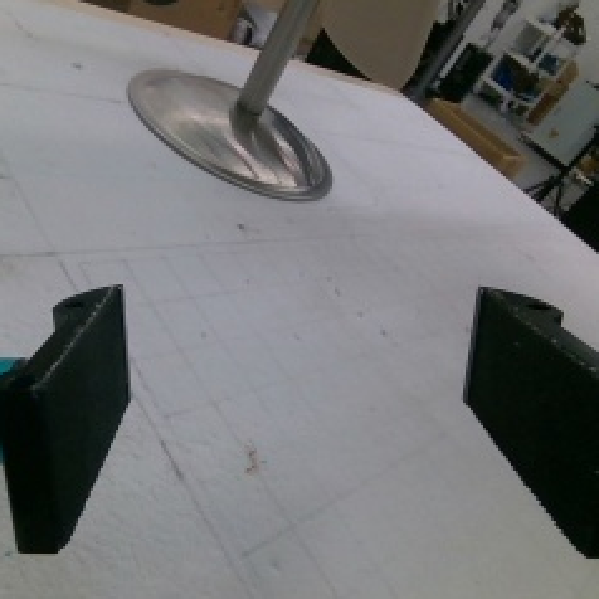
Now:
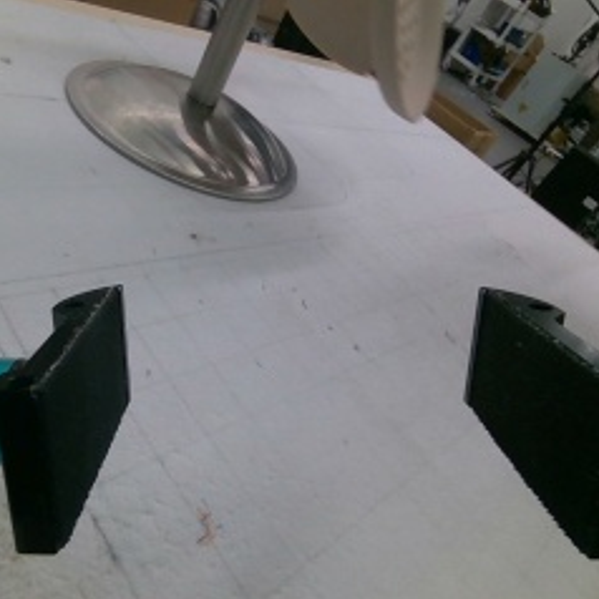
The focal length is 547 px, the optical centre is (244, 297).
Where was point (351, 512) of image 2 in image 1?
[375, 464]
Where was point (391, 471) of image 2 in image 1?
[412, 437]
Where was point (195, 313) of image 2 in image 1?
[242, 290]
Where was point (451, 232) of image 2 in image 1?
[475, 242]
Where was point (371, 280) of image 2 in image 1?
[398, 277]
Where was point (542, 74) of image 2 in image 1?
[574, 101]
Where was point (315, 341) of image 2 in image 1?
[347, 323]
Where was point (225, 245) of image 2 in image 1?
[268, 236]
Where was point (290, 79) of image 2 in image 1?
[327, 94]
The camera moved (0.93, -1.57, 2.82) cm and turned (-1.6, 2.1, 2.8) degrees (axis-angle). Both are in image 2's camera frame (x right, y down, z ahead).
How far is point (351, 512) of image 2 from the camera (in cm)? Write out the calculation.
Same point in image 1: (375, 464)
Lens distortion: small
Corrected for the turn = (375, 464) rotated by (1.6, -2.1, -2.8) degrees = (361, 440)
Parallax in y = 440 - 512 = -72 px
Pixels from centre = 440 - 297 = 143 px
Depth = (focal length * move down - pixels from centre * move ahead) / parallax = (547 * (-1.57) - 143 * 2.82) / (-72) = (-858.79 - 403.26) / (-72) = -1262.05 / (-72) = 17.5 cm
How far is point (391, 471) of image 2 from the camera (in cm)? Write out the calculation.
Same point in image 1: (412, 437)
Lens distortion: small
Corrected for the turn = (412, 437) rotated by (1.6, -2.1, -2.8) degrees = (395, 412)
Parallax in y = 412 - 471 = -59 px
Pixels from centre = 412 - 297 = 115 px
Depth = (focal length * move down - pixels from centre * move ahead) / parallax = (547 * (-1.57) - 115 * 2.82) / (-59) = (-858.79 - 324.3) / (-59) = -1183.09 / (-59) = 20.1 cm
